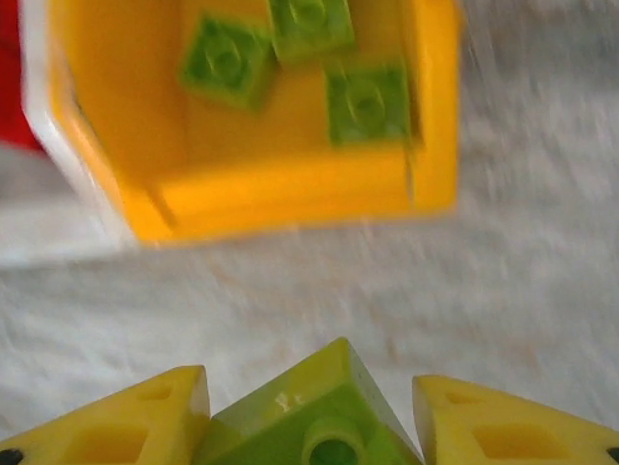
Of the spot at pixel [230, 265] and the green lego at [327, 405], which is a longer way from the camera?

The spot at pixel [230, 265] is further away.

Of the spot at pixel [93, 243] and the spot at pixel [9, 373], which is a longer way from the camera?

The spot at pixel [9, 373] is further away.

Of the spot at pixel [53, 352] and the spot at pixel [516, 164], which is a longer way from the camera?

The spot at pixel [53, 352] is further away.

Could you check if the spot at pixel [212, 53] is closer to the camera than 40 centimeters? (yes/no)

yes

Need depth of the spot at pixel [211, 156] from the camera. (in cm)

Maybe 21.7 centimeters.

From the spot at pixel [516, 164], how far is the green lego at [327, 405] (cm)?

Close to 15.2 centimeters.

